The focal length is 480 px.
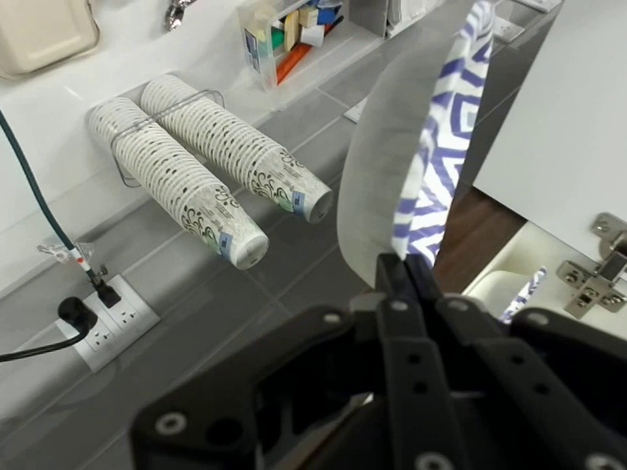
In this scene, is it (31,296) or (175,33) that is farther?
(175,33)

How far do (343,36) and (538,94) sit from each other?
0.84 metres

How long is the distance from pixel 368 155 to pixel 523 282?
9.95 inches

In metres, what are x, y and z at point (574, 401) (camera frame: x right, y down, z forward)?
(0.046, 0.029, 0.084)

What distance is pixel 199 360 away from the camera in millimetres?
691

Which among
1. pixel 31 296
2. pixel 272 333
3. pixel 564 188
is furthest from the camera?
pixel 31 296

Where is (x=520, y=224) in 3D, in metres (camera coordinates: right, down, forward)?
(0.176, -0.009, 0.408)

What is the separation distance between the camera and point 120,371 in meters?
0.68

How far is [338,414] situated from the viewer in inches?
4.75

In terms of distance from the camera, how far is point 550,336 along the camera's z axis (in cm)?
11.3

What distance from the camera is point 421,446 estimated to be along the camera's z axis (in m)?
0.07

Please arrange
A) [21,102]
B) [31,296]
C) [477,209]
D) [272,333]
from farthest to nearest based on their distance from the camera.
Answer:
[31,296] > [21,102] > [477,209] > [272,333]

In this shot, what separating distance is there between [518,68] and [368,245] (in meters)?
1.04

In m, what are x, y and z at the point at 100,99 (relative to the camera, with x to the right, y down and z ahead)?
(-0.358, -0.228, 0.803)

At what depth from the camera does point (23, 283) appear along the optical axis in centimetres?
77.6

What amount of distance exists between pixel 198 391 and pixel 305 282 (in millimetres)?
672

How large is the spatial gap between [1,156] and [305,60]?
2.057ft

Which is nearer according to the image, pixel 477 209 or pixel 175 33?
pixel 477 209

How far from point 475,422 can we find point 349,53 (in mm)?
1095

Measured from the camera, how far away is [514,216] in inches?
16.30

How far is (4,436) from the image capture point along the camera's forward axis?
0.64 meters

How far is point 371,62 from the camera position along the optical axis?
42.94 inches

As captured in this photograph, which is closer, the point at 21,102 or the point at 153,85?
the point at 21,102
